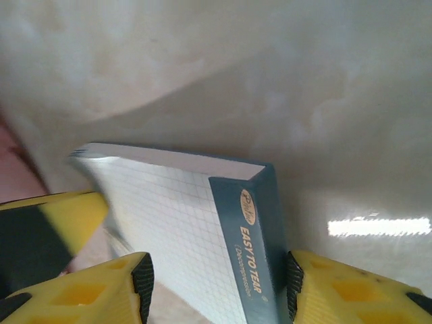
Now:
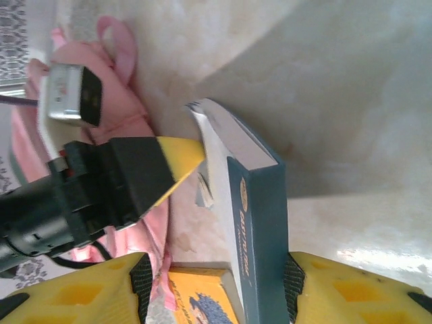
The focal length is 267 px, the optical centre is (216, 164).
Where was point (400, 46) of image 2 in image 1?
[258, 118]
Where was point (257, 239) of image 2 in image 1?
moved
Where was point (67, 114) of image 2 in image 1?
out of view
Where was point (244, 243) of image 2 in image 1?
on the gripper
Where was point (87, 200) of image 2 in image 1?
out of view
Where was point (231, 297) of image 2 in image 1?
out of view
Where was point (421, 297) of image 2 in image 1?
on the gripper
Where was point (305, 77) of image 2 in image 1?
[179, 131]
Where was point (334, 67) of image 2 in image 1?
[204, 127]
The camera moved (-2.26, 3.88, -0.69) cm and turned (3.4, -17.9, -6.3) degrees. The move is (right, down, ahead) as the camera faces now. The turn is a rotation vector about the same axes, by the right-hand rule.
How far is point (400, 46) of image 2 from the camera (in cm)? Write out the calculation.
Match in image 1: (258, 118)
Lens distortion: small
With the camera's turn undone = (258, 118) rotated by (-3.4, 17.9, 6.3) degrees = (355, 140)
Parallax in y = 140 − 46 = 94 px
Pixels from centre = 140 − 164 = -24 px
Depth = (focal length × move down − pixels from centre × move ahead) ÷ parallax = (267 × 3.88 − (-24) × (-0.69)) ÷ 94 = (1035.96 − 16.56) ÷ 94 = 1019.4 ÷ 94 = 10.8 cm
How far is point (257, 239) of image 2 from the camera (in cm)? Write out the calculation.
Match in image 1: it moved, so can't triangulate
Depth by eye ≈ 8.7 cm
